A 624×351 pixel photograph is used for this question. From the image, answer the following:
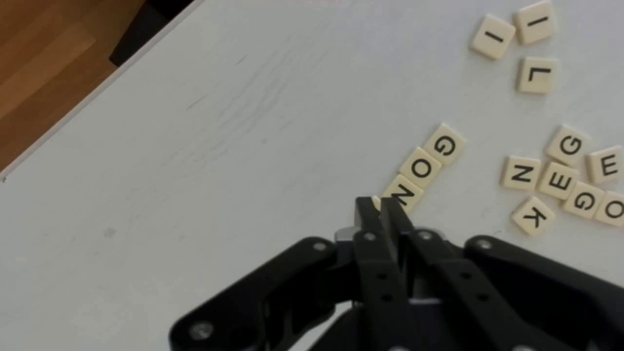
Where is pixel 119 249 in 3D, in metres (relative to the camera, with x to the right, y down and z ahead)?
(-0.123, 0.045, 0.225)

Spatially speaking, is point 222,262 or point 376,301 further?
point 222,262

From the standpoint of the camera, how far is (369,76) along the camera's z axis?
202 millimetres

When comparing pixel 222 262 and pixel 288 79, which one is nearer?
pixel 288 79

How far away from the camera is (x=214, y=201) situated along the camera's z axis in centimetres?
21.8

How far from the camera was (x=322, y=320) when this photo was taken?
0.396 ft

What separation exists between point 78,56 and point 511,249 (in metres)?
0.966

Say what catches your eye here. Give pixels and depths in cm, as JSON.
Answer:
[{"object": "tabletop", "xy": [235, 137], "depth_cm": 21.0}, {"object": "letter tiles", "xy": [426, 172], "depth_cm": 21.1}]

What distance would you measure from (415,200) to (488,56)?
0.296 ft

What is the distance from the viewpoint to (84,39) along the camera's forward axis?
2.642 feet

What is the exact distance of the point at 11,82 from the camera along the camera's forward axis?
826mm

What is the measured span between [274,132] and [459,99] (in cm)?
10.8

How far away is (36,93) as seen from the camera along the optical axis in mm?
831

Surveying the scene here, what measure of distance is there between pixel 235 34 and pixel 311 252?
140 mm

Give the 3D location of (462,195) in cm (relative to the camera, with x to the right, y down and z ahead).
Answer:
(8.9, 1.0, 21.5)

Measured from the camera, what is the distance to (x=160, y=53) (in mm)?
202

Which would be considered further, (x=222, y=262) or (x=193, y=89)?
(x=222, y=262)

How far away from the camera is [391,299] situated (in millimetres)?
88
